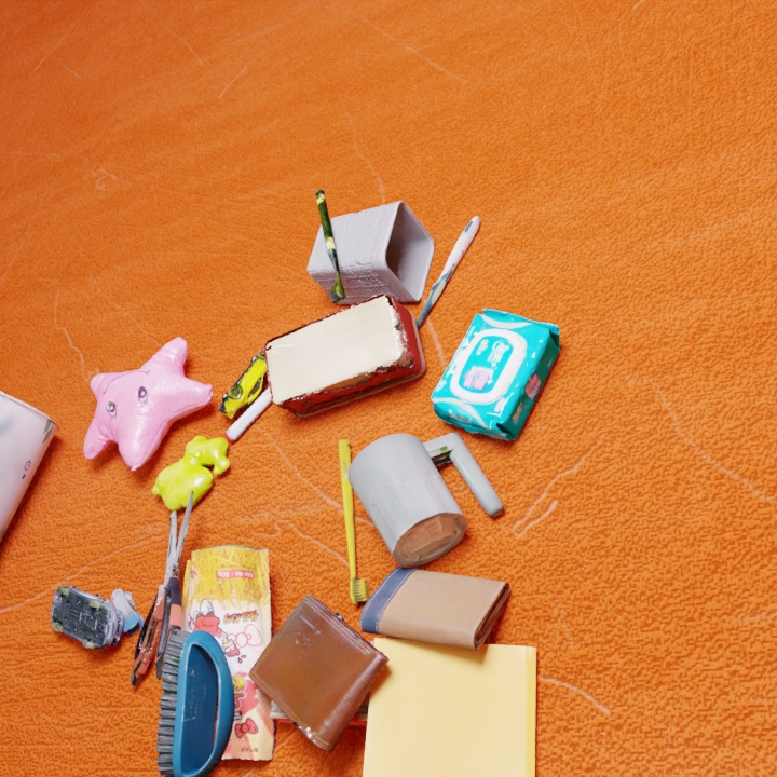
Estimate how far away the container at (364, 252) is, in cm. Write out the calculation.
Endpoints: (311, 253), (433, 253)
True size ≈ 14.3 cm
Size in the image = 433 - 311 = 122 px
Focal length ≈ 990 px
Distance from the camera = focal length * true size / size in the image = 990 * 14.3 / 122 = 116.0 cm
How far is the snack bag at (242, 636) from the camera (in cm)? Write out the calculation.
Endpoints: (226, 544), (231, 759)
True size ≈ 21.9 cm
Size in the image = sqrt((231 - 226)^2 + (759 - 544)^2) = 215 px
Distance from the camera = focal length * true size / size in the image = 990 * 21.9 / 215 = 100.8 cm
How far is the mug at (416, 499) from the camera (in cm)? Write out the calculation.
Endpoints: (381, 437), (450, 550)
True size ≈ 13.0 cm
Size in the image = sqrt((450 - 381)^2 + (550 - 437)^2) = 132 px
Distance from the camera = focal length * true size / size in the image = 990 * 13.0 / 132 = 97.5 cm
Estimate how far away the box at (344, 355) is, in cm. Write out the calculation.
Endpoints: (268, 381), (417, 330)
True size ≈ 17.4 cm
Size in the image = sqrt((417 - 268)^2 + (381 - 330)^2) = 157 px
Distance from the camera = focal length * true size / size in the image = 990 * 17.4 / 157 = 109.7 cm
